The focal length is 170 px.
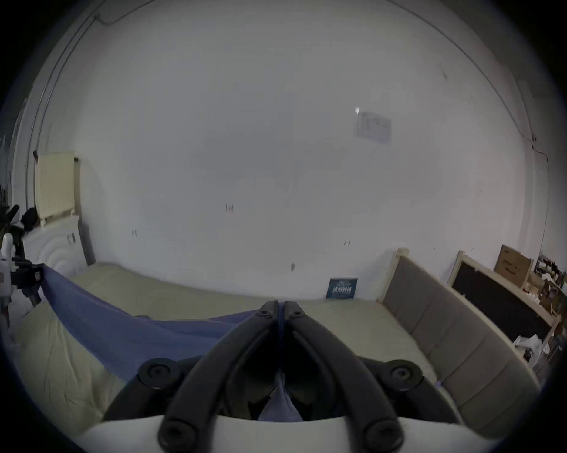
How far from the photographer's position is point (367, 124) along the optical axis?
27.24 inches

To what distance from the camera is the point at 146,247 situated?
0.828m

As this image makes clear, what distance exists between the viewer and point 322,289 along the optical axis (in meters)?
0.911

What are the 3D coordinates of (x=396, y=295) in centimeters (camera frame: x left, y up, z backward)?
(-61.0, -37.3, -75.8)

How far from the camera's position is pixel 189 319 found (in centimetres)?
61.1

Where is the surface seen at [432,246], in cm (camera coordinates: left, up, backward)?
(-98.3, -13.0, -85.9)

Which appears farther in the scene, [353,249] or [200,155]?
[353,249]

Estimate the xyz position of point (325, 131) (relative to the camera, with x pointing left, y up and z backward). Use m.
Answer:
(-0.191, 0.440, -0.703)

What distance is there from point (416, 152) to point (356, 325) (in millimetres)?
975

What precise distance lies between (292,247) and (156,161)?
2.800ft

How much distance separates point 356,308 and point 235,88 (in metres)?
1.291

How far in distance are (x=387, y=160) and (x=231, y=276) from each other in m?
1.021

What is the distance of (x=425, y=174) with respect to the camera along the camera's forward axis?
2.463 ft

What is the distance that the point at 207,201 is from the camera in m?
0.776

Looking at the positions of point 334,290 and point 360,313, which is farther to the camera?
point 334,290

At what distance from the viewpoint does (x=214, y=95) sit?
0.643 meters

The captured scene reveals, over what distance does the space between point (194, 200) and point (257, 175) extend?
1.100ft

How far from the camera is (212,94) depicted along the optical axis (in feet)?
2.098

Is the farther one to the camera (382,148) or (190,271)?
(190,271)

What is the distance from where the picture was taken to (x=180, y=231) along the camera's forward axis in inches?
31.85

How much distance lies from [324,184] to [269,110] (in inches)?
17.10
